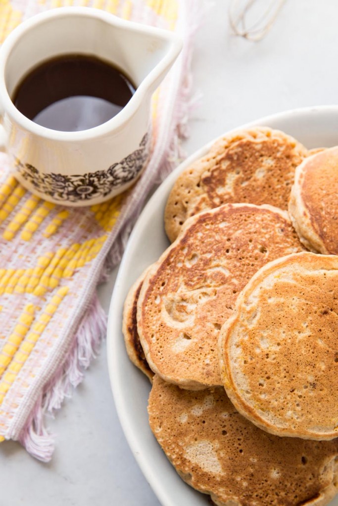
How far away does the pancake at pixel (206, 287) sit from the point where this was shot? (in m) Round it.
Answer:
0.43 m
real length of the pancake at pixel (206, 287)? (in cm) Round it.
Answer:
10 cm
